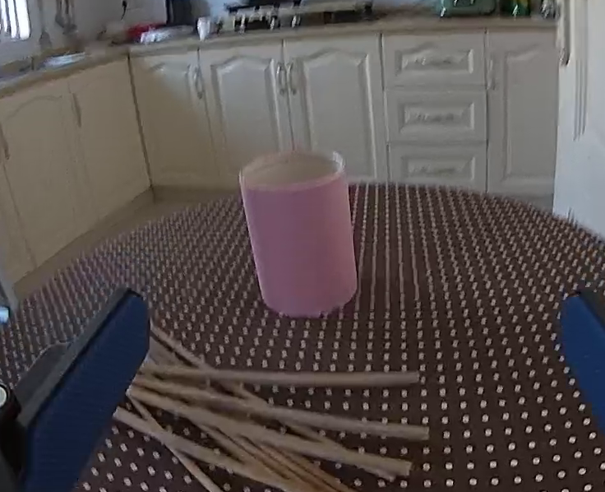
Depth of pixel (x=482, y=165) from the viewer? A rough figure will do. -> 1.89 m
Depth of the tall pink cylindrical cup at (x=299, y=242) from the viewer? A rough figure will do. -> 0.36 m
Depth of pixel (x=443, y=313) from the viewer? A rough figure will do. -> 0.37 m
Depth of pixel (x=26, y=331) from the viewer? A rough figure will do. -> 0.40 m
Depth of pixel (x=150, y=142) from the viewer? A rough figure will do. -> 2.36 m
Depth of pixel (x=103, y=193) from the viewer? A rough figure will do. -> 2.13 m
